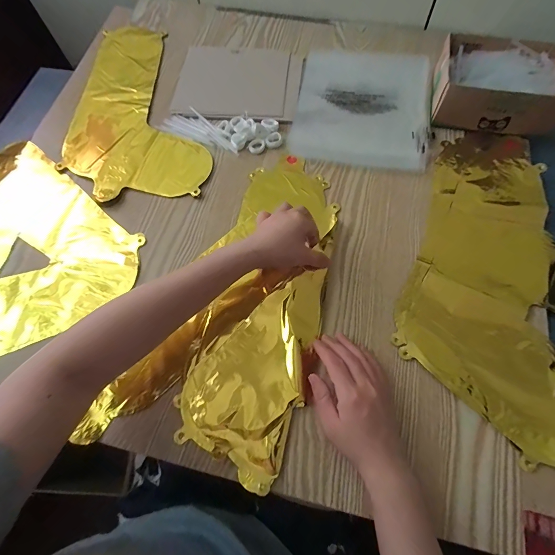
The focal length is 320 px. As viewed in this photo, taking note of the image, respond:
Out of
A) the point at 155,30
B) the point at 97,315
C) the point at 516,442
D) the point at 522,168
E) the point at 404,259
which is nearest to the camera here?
the point at 97,315

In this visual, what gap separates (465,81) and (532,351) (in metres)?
0.414

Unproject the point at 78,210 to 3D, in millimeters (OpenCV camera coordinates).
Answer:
(-301, -102, 485)

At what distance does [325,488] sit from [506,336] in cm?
27.2

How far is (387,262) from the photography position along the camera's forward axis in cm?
43.0

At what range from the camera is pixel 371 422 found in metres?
0.309

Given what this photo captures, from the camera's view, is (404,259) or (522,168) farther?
(522,168)

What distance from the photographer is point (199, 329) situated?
15.90 inches

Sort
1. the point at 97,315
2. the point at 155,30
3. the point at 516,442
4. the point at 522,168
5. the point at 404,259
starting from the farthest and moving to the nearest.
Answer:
the point at 155,30
the point at 522,168
the point at 404,259
the point at 516,442
the point at 97,315

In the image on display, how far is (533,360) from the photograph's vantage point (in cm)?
37.4

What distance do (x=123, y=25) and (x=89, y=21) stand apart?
0.298 meters

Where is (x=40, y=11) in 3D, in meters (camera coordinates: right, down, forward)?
(-0.594, -0.667, 0.803)

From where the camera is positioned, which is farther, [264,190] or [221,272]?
[264,190]

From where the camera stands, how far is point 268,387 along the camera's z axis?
1.206 feet

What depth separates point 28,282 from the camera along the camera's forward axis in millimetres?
445

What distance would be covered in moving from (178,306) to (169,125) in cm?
37.4

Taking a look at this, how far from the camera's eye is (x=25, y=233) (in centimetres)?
48.0

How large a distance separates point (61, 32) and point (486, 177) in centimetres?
106.3

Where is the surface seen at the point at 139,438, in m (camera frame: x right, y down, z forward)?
(-0.153, 0.179, 0.357)

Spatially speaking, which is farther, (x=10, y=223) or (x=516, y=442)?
(x=10, y=223)

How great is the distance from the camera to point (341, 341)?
36.2 cm

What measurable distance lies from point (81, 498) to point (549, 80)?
1.237 metres

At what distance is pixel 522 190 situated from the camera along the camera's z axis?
0.460m
